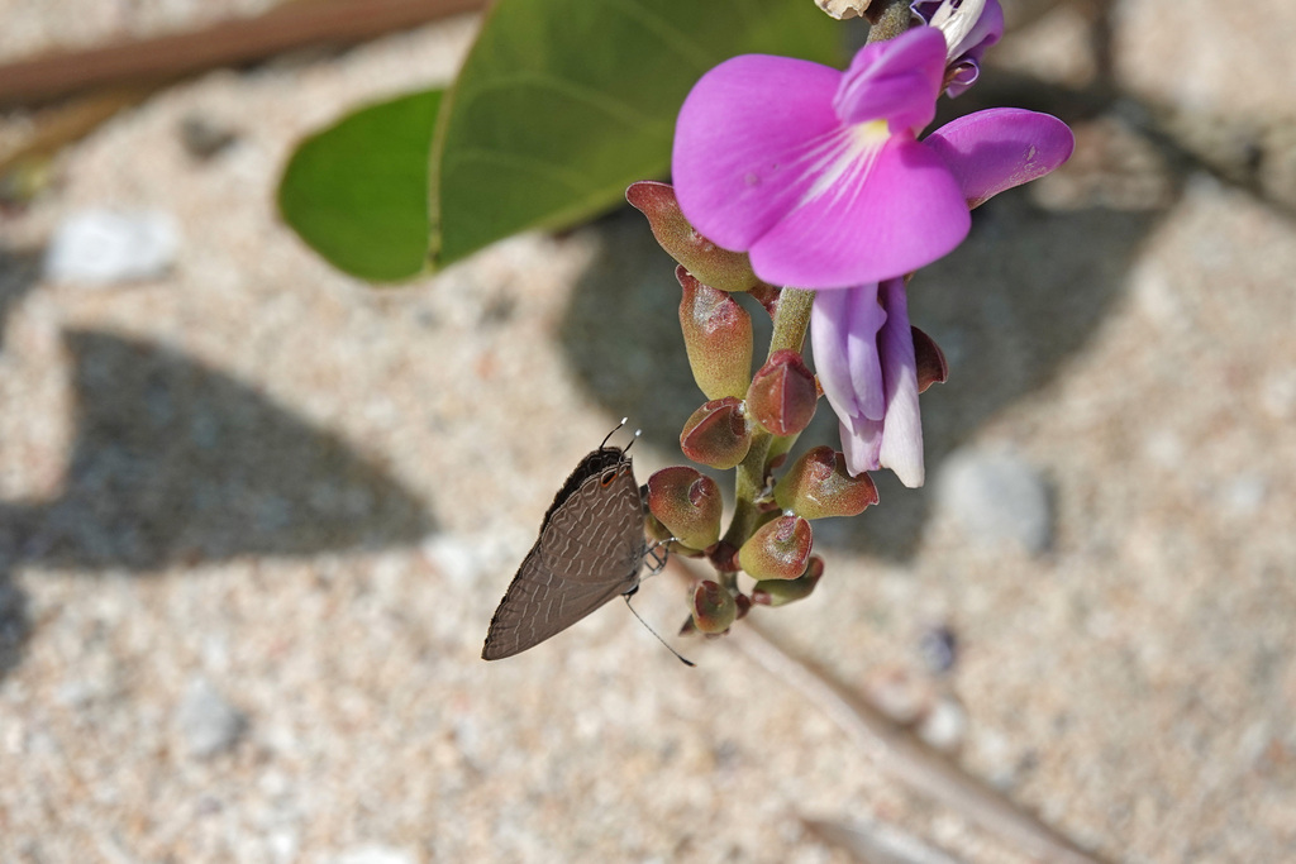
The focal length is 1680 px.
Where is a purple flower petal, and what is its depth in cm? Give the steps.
Pixel: (866, 220)
Edges: (752, 265), (957, 184)
Apparent size = √((957 − 752)² + (265 − 184)²) = 220 px
Real size ≈ 1.5 cm
Depth = focal length × real size ÷ apparent size = 1680 × 1.5 ÷ 220 = 11.5 cm
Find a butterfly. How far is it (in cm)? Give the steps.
Pixel: (576, 554)
Edges: (500, 658), (633, 469)
Apparent size = √((633 − 500)² + (658 − 469)²) = 231 px
Real size ≈ 1.8 cm
Depth = focal length × real size ÷ apparent size = 1680 × 1.8 ÷ 231 = 13.1 cm
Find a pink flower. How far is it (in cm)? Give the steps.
Pixel: (852, 203)
Edges: (832, 70), (906, 482)
Apparent size = √((906 − 832)² + (482 − 70)²) = 419 px
Real size ≈ 2.9 cm
Depth = focal length × real size ÷ apparent size = 1680 × 2.9 ÷ 419 = 11.6 cm
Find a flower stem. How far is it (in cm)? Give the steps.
Pixel: (761, 438)
Edges: (727, 586), (800, 290)
Apparent size = √((800 − 727)² + (586 − 290)²) = 305 px
Real size ≈ 2.4 cm
Depth = focal length × real size ÷ apparent size = 1680 × 2.4 ÷ 305 = 13.2 cm
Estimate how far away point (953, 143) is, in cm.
12.1
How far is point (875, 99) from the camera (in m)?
0.12
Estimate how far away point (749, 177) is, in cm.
11.6
